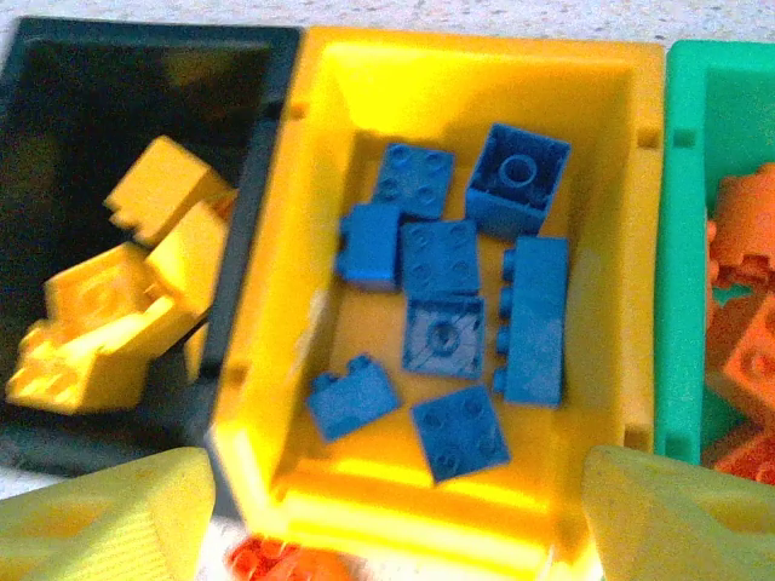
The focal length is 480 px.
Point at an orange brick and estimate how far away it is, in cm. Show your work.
Location: (741, 333)
Edges: (739, 298), (739, 408)
Apparent size = 408 - 298 = 110 px
Physical size ≈ 3.8 cm
Distance from the camera = focal length · physical size / apparent size = 480 · 3.8 / 110 = 16.6 cm
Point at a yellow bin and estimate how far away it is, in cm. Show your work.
Location: (359, 495)
Edges: (426, 557), (454, 35)
Apparent size = √((454 - 426)² + (557 - 35)²) = 523 px
Physical size ≈ 17.8 cm
Distance from the camera = focal length · physical size / apparent size = 480 · 17.8 / 523 = 16.3 cm
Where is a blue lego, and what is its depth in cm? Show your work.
Location: (461, 436)
Edges: (447, 394), (472, 471)
Apparent size = √((472 - 447)² + (471 - 394)²) = 81 px
Physical size ≈ 3.0 cm
Distance from the camera = focal length · physical size / apparent size = 480 · 3.0 / 81 = 17.8 cm
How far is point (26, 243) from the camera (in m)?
0.193
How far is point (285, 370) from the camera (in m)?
0.163
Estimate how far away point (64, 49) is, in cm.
18.7
